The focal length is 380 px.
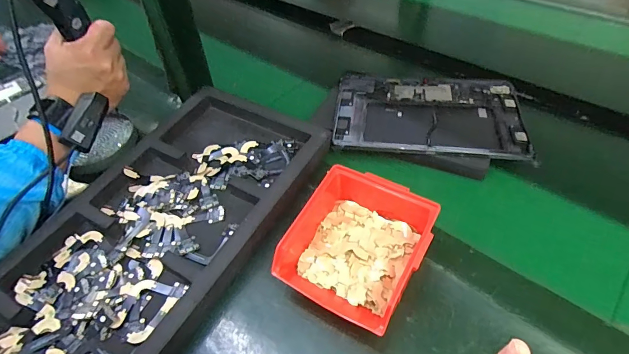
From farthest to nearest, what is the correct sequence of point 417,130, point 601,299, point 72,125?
point 417,130 → point 72,125 → point 601,299

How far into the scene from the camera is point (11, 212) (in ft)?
1.334

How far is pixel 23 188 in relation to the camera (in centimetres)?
41.3

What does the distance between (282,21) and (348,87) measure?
339mm

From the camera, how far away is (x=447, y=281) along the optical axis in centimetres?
38.3

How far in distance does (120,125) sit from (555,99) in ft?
2.178

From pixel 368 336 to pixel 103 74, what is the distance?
1.402ft

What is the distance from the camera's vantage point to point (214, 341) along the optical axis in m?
0.364

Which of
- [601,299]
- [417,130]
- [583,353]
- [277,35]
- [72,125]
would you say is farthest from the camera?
[277,35]

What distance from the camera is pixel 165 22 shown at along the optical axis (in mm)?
479

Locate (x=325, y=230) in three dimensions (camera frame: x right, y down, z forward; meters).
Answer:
(0.012, 0.059, 0.416)

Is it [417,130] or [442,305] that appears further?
[417,130]

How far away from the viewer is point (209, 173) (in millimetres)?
485

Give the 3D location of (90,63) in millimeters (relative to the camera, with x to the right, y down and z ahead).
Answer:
(-265, -135, 447)

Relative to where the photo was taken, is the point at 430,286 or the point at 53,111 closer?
the point at 430,286

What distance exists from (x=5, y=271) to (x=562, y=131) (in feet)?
2.313

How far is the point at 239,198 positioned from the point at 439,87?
0.347 metres

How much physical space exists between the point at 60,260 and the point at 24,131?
0.162 m

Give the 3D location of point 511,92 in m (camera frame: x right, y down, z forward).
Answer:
(0.291, -0.124, 0.556)

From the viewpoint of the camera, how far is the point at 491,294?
370 millimetres

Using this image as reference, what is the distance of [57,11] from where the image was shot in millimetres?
407

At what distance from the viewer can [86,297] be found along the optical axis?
38.6cm

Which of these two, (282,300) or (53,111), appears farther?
(53,111)
